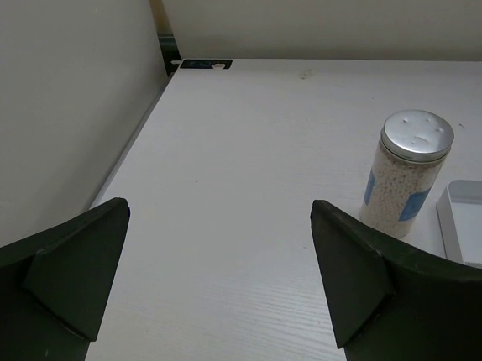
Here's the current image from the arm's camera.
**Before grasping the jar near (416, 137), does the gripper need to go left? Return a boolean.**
false

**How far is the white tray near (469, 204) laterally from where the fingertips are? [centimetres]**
29.4 cm right, more or less.

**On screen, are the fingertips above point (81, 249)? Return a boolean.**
True.

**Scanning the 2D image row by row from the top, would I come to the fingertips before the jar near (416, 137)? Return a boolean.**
False.

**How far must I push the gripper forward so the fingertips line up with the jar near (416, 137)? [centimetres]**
Around 12.3 cm to go.

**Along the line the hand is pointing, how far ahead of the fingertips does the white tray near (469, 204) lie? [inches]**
Close to 5.4 in.

